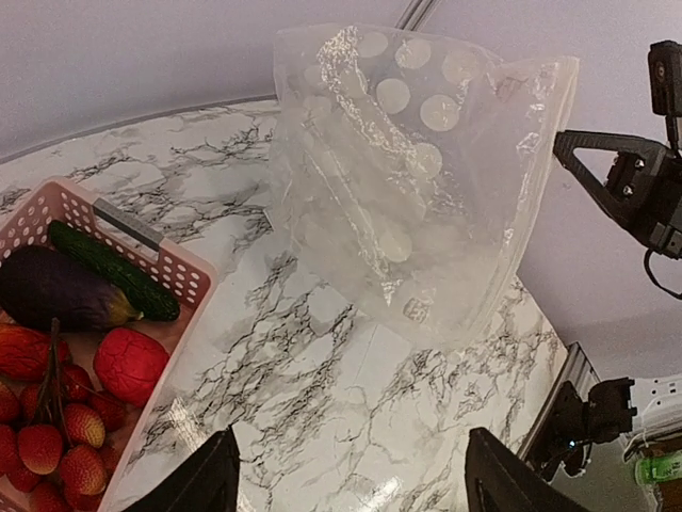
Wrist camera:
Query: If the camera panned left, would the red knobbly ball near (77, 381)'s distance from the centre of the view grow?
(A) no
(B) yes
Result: A
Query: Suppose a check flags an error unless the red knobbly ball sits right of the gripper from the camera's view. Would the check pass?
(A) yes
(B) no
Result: B
